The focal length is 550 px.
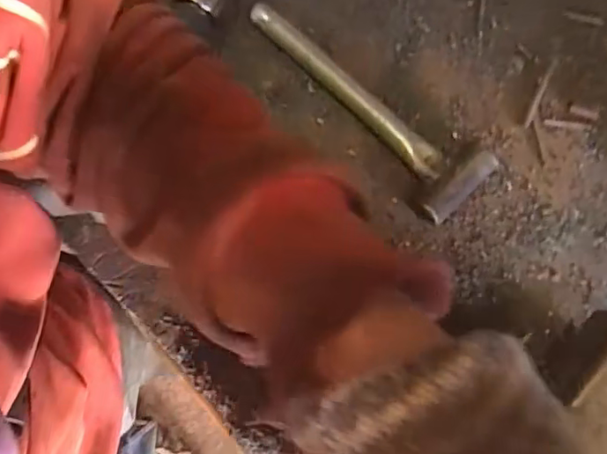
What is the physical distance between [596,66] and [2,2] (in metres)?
0.46

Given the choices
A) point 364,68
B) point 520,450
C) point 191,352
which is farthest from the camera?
point 364,68

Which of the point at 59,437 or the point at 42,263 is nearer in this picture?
the point at 42,263

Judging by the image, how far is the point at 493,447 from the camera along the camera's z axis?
0.451 feet

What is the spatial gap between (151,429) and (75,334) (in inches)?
29.30

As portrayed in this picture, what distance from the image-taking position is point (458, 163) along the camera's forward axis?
43.2 cm

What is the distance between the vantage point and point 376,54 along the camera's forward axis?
0.48 metres

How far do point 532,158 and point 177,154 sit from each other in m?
0.35

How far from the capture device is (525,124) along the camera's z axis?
461 mm

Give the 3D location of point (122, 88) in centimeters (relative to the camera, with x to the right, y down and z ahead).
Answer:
(-7.2, -5.6, 21.9)

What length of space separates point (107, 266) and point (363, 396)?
0.35 meters

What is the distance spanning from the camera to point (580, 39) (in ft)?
1.51

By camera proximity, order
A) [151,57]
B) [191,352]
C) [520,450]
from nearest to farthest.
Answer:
[520,450]
[151,57]
[191,352]

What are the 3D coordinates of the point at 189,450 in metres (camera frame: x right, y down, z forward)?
(-0.241, 0.473, 1.193)

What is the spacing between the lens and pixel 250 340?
23.5 centimetres

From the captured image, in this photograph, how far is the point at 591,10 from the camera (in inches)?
18.88

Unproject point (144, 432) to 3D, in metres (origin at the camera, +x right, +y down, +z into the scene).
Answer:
(-0.307, 0.395, 1.083)

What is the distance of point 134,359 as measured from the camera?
1.808 ft

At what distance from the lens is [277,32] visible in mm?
467

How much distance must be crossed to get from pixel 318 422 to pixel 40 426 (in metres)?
0.30

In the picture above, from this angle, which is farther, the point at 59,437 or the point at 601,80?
the point at 601,80

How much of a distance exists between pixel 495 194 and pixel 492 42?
0.14 metres

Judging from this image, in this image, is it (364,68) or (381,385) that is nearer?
(381,385)
